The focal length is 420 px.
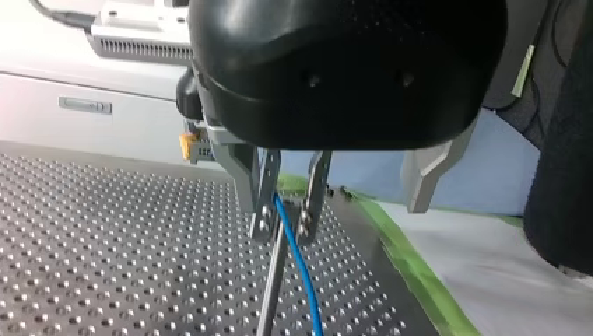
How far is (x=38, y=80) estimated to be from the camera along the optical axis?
98.3cm

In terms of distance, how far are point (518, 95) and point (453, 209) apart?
53.6cm

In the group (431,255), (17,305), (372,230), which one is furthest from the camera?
(372,230)

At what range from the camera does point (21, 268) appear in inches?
12.60

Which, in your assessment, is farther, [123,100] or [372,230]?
[123,100]

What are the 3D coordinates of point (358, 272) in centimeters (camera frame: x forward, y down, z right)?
(42.1, 9.0, 5.7)

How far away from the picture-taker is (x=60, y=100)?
1.002m

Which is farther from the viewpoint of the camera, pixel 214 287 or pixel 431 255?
pixel 431 255

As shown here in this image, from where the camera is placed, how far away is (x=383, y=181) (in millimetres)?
784

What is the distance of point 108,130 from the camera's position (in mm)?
1036

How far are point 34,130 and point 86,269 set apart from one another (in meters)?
0.836

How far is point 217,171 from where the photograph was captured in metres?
0.655

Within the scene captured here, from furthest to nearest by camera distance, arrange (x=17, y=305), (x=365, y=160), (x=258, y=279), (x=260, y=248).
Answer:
(x=365, y=160), (x=260, y=248), (x=258, y=279), (x=17, y=305)

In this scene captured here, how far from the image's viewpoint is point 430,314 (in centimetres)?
37.2

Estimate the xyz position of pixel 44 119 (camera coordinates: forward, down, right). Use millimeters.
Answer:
(1005, -145, -606)

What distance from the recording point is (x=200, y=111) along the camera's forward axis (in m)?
0.398

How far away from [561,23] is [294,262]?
37.63 inches

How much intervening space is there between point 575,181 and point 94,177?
2.171 feet

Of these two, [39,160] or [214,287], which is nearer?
[214,287]

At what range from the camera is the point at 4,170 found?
494 millimetres

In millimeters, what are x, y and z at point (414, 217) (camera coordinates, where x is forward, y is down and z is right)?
(635, 54, 169)

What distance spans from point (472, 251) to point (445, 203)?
23.0 centimetres

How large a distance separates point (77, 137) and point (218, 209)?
2.285 ft
